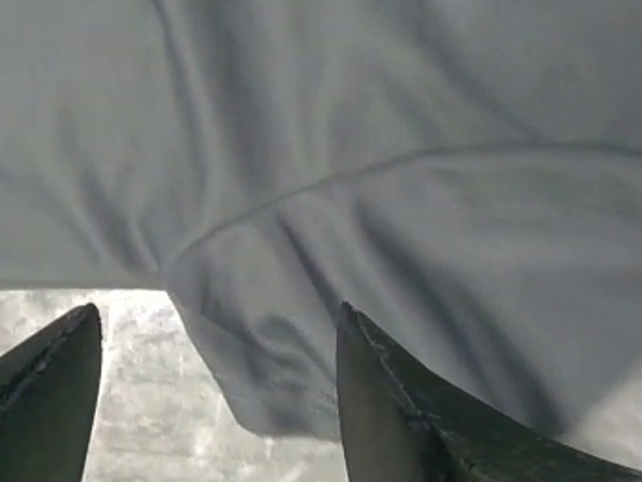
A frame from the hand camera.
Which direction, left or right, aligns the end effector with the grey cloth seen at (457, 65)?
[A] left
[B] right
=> [B]
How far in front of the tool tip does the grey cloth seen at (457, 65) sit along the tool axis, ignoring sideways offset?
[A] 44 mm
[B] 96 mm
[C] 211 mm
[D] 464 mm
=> [B]
